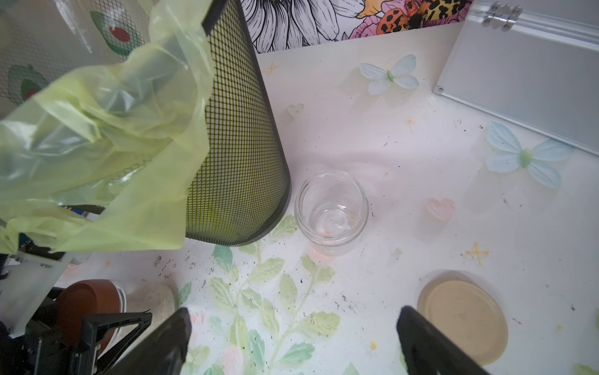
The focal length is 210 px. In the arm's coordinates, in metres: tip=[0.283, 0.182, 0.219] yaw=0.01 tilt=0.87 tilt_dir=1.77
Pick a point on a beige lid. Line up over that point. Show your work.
Beige lid: at (460, 309)
Going straight down, the gripper lands at: (328, 296)
Error right in the image ≈ 0.154 m
Error up in the image ≈ -0.009 m
Image right, in the arm's axes = (cos(yaw), sin(yaw)) = (cos(0.01), sin(0.01)) = (1.000, 0.010)
Image up, in the arm's axes = (-sin(yaw), cos(yaw)) = (-0.010, 1.000)
Move = error right × image right + error up × image up = 0.154 × (1.000, 0.010) + (-0.009) × (-0.010, 1.000) = (0.154, -0.007) m
Goal = tip + move = (0.283, 0.182) + (0.154, -0.007) = (0.437, 0.175) m
Length of the move = √(0.154² + (-0.007)²) = 0.154 m
Lined up before moving (within 0.02 m)? 0.154 ≥ 0.02, so no
